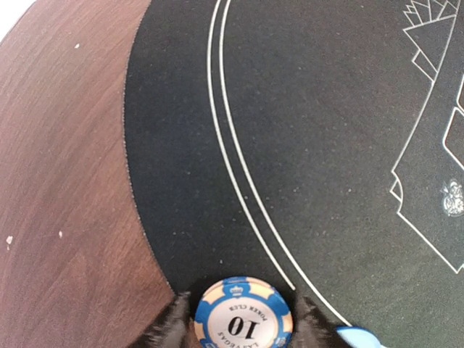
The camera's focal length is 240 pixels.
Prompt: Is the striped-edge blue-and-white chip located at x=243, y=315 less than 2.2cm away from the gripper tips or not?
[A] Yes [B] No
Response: A

